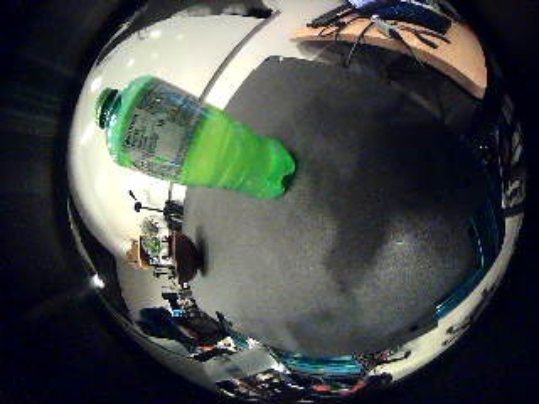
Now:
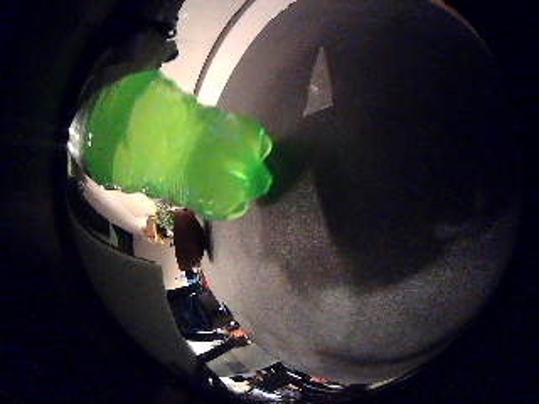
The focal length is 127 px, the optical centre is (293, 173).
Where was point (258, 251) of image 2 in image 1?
[244, 244]
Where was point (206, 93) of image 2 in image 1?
hidden
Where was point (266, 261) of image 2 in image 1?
[248, 248]
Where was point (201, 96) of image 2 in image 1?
hidden
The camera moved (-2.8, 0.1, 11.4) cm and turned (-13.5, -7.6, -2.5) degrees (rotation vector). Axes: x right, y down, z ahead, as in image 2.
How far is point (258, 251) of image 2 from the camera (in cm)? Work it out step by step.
Same point in image 1: (244, 244)
Lens distortion: too large to triangulate
Depth by eye: about 9.2 cm
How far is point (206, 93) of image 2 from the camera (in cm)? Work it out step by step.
Same point in image 1: hidden, so can't triangulate
Depth by eye: about 52.8 cm
